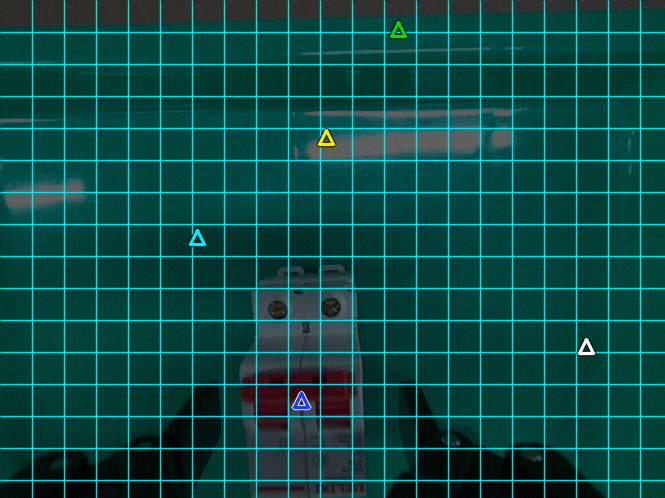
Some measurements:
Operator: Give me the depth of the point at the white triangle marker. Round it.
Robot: Roughly 18 centimetres from the viewpoint.
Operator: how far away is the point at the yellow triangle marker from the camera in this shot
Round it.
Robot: About 17 centimetres from the camera.
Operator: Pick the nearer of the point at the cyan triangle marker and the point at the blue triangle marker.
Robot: That would be the point at the blue triangle marker.
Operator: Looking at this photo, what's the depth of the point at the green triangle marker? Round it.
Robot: About 14 centimetres.
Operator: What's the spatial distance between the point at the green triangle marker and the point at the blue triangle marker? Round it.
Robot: It comes to 13 centimetres.
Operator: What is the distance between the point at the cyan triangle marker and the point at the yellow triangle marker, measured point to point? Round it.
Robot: Roughly 7 centimetres in a straight line.
